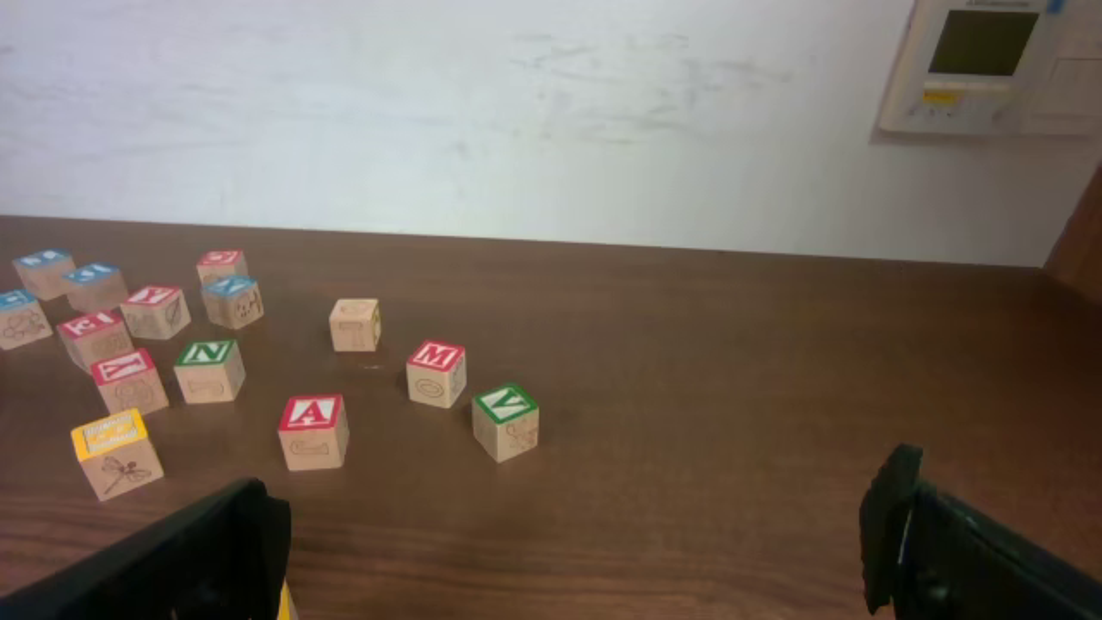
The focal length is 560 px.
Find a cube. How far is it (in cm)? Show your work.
Position in the image: (116, 455)
Edge pixels: (102, 419), (130, 490)
Size in the image = √((130 − 102)² + (490 − 419)²) = 76 px
True size ≈ 4.1 cm
Depth = focal length × true size / size in the image = 560 × 4.1 / 76 = 30.2 cm
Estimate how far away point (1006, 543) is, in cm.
6.7
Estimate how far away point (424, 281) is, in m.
0.529
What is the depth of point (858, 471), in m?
0.341
